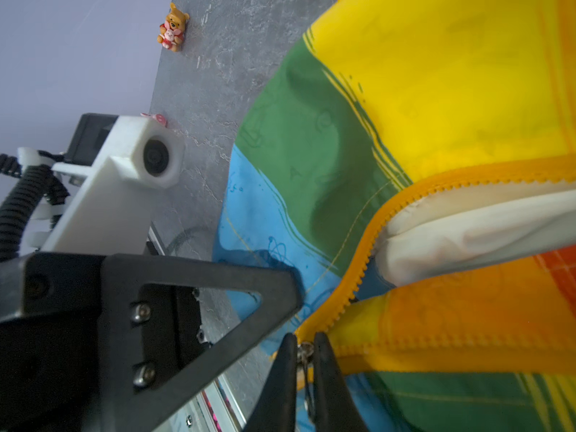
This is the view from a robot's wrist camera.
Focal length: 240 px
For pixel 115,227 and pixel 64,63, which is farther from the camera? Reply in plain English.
Given pixel 115,227 and pixel 64,63, the farther one from the lens is pixel 64,63.

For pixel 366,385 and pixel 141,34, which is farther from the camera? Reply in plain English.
Given pixel 366,385 and pixel 141,34, the farther one from the lens is pixel 141,34.

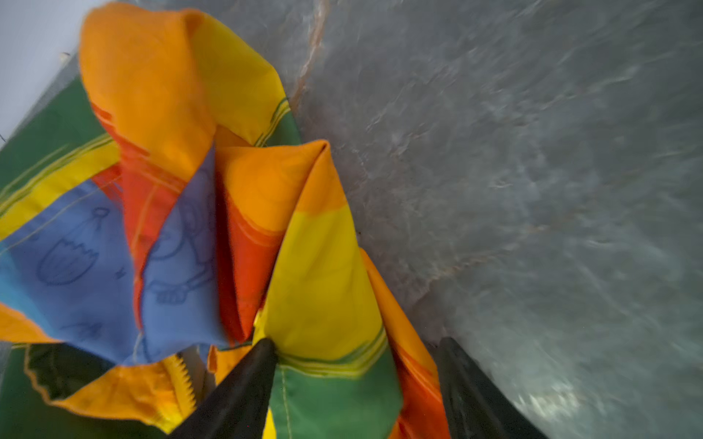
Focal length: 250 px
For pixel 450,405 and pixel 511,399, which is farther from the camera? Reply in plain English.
Given pixel 450,405 and pixel 511,399, the farther one from the lens is pixel 511,399.

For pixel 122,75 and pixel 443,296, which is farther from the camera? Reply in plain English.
Given pixel 122,75 and pixel 443,296, the farther one from the lens is pixel 443,296.

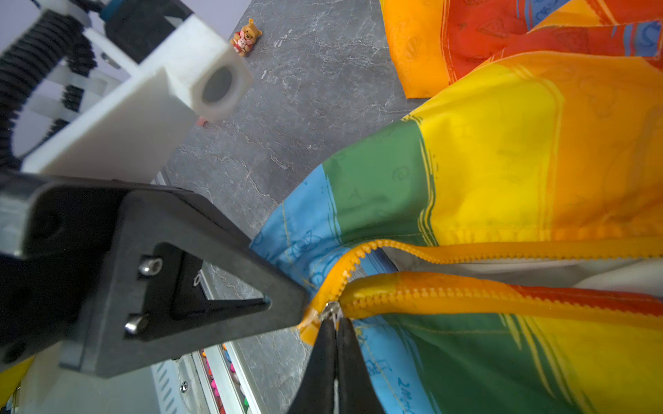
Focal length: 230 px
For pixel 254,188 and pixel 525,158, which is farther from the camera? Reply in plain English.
Given pixel 254,188 and pixel 525,158, the farther one from the lens is pixel 254,188.

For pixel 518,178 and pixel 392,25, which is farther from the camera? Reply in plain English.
Given pixel 518,178 and pixel 392,25, the farther one from the lens is pixel 392,25.

